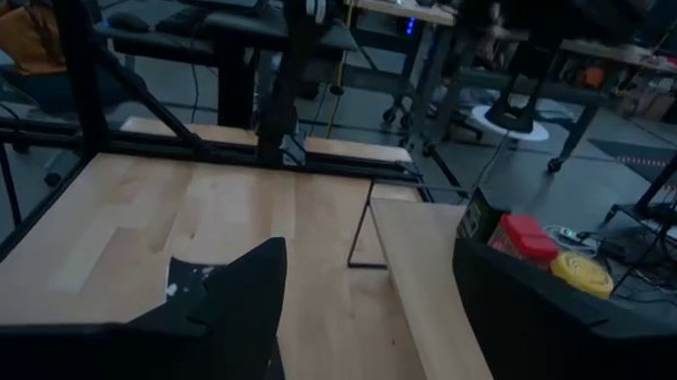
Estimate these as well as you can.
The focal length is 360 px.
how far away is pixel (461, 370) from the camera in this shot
approx. 33 cm
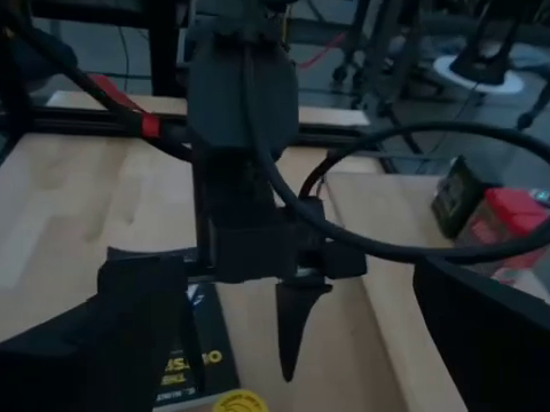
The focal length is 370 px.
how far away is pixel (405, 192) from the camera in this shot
approx. 48 cm
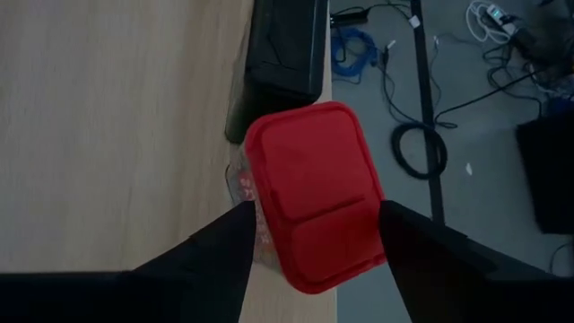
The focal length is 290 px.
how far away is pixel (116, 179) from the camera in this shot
approx. 15 cm
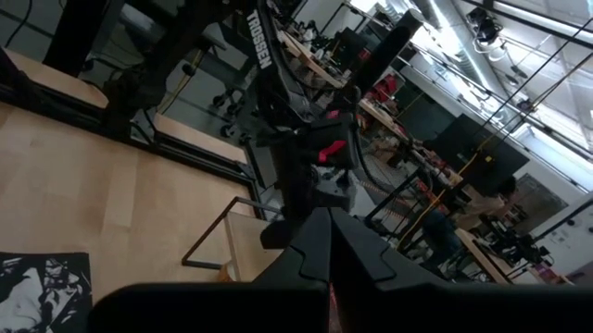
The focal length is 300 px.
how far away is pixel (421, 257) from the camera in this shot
approx. 304 cm
